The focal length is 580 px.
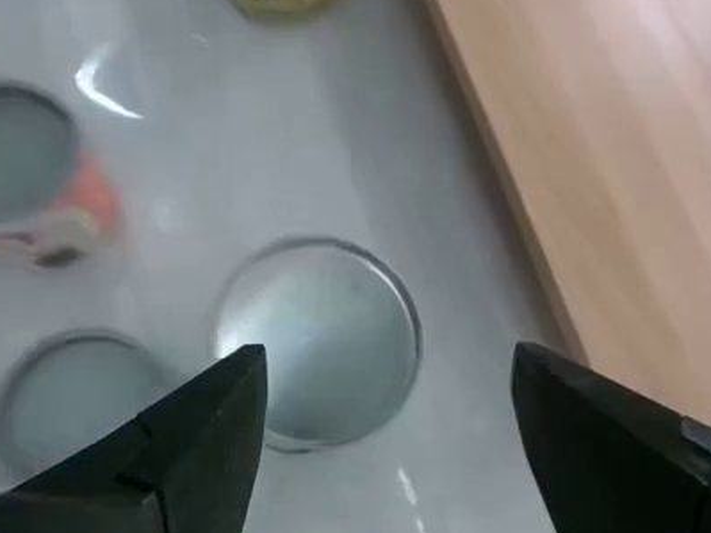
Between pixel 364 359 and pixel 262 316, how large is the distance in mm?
35

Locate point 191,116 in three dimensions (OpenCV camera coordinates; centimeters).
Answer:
(-8.7, -7.9, 30.8)

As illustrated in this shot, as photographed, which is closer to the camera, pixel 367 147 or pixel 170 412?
pixel 170 412

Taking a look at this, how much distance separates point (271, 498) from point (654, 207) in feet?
0.735

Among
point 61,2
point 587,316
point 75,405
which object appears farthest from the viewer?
point 61,2

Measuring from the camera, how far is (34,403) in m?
0.202

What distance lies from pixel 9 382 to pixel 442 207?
0.701ft

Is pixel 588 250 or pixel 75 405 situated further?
pixel 588 250

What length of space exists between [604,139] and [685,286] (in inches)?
3.11

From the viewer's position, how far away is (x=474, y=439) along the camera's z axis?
0.274m

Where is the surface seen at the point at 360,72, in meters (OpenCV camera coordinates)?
(0.003, -0.110, 0.331)

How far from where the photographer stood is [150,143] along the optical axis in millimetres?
299

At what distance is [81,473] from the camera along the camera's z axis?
6.1cm

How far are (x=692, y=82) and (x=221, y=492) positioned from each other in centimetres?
32.3

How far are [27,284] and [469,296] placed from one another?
0.214 metres

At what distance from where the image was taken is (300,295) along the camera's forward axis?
18.8cm

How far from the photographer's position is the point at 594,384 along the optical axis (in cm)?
8.6

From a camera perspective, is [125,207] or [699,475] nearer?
[699,475]

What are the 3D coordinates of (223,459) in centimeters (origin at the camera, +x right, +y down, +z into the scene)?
(-1.8, 2.6, 7.8)

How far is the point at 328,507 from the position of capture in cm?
25.6

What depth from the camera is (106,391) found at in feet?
0.681

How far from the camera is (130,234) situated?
28.2 centimetres

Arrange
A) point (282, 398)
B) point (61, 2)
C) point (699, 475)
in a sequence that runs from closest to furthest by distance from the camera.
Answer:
point (699, 475) < point (282, 398) < point (61, 2)
